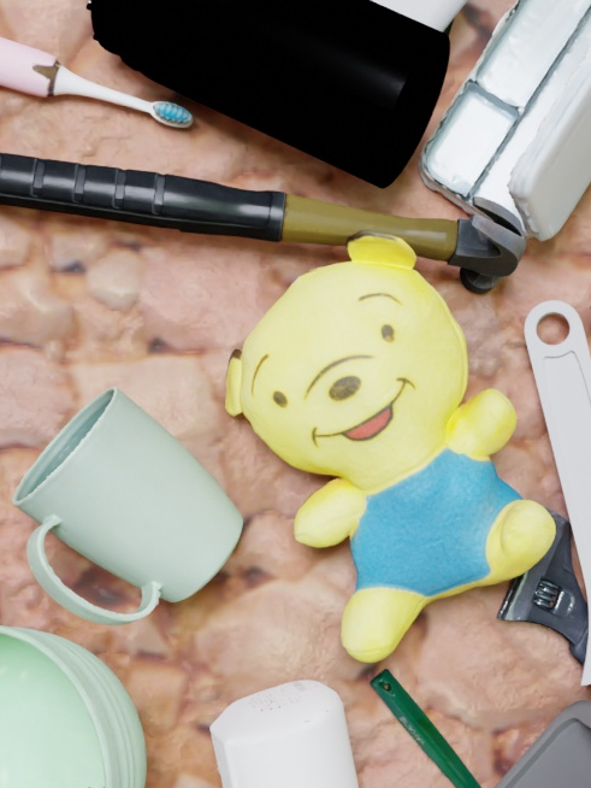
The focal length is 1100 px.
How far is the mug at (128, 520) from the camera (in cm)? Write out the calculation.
Edge pixels: (49, 442), (198, 591)
Physical span ≈ 11.4 cm
Apparent span = √((198 - 49)² + (591 - 442)²) = 211 px
Depth = focal length · physical span / apparent span = 1100 · 11.4 / 211 = 59.4 cm
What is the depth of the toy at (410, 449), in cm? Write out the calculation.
Edge pixels: (306, 271), (464, 591)
Physical span ≈ 20.4 cm
Apparent span = √((464 - 306)² + (591 - 271)²) = 357 px
Depth = focal length · physical span / apparent span = 1100 · 20.4 / 357 = 62.9 cm
